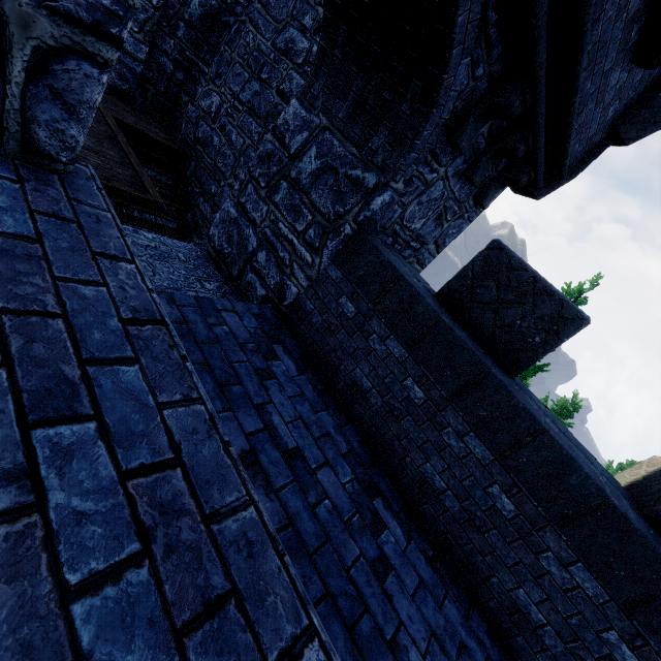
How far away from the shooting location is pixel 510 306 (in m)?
3.79

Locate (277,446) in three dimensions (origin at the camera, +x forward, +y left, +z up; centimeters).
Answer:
(303, 49, -107)

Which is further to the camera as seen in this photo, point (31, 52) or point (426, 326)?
point (426, 326)

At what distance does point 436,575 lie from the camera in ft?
10.6

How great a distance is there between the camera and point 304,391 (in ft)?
12.9

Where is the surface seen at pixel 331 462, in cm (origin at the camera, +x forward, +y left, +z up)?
(339, -1, -135)

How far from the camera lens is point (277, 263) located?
482 centimetres

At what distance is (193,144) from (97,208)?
820 centimetres

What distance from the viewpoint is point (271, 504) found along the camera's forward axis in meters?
2.58

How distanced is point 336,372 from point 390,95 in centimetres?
331

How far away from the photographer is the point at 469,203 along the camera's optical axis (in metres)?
5.76

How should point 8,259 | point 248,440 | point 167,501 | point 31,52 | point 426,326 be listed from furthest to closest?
point 426,326, point 248,440, point 31,52, point 8,259, point 167,501

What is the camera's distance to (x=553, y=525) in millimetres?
3002

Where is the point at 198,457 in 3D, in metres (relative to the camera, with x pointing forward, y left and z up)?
(1.29, 0.51, -0.49)

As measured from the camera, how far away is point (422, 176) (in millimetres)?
4344

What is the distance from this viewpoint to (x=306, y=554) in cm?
248

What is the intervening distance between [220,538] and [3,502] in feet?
1.99

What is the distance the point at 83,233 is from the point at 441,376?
3.25m

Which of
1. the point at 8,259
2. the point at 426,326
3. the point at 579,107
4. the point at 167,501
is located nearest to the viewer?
the point at 167,501

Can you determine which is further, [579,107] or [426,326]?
[579,107]

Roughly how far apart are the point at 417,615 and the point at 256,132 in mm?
8605

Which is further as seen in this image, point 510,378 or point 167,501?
point 510,378

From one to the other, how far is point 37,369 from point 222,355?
2.28 meters
